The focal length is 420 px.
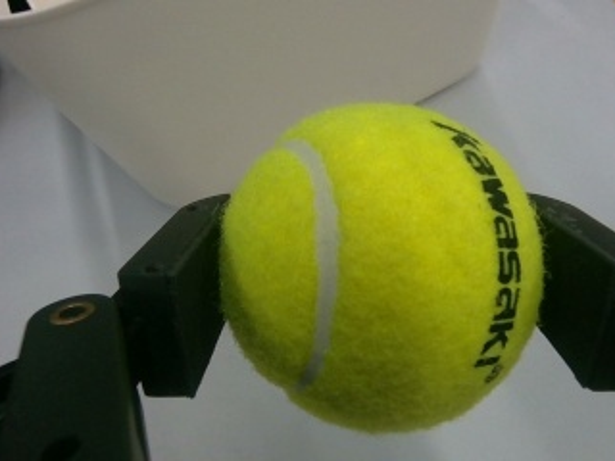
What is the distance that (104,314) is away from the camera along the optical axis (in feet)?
0.235

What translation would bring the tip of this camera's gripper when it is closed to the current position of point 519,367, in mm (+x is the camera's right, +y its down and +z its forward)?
(87, 62, 87)

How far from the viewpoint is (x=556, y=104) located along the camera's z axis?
0.263 metres

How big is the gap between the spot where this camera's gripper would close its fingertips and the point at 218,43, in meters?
0.114

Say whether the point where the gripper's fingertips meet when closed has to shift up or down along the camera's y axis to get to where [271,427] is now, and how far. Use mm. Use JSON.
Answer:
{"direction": "down", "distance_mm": 91}

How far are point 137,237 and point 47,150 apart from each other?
0.114 m

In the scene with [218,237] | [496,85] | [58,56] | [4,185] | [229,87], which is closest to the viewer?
[218,237]

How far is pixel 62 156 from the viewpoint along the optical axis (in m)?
0.316

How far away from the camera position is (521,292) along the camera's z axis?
7.2cm

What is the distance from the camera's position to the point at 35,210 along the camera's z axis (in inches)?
11.71

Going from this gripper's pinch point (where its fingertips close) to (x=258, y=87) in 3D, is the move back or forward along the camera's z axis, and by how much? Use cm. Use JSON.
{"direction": "forward", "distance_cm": 8.8}

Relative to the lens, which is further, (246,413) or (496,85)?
(496,85)

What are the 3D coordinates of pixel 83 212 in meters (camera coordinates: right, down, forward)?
(-0.147, -0.012, 0.290)

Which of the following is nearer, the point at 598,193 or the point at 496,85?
the point at 598,193

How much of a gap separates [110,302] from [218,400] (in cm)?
16.3

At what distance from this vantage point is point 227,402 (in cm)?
21.8

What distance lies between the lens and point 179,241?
83 mm

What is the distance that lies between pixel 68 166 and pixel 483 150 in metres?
0.310

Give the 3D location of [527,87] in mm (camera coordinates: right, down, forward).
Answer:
(151, -99, 274)

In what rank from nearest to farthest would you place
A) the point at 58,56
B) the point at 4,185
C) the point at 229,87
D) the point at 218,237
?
the point at 218,237
the point at 58,56
the point at 229,87
the point at 4,185

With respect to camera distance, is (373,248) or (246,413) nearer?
(373,248)

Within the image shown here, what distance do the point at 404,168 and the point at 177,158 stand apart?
6.69 inches

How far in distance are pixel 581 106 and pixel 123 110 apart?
271 mm

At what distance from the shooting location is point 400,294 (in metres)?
0.067

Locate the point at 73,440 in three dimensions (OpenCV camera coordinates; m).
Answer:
(-0.027, 0.024, 0.050)

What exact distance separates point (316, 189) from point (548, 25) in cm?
32.1

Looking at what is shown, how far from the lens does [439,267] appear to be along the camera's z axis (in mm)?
66
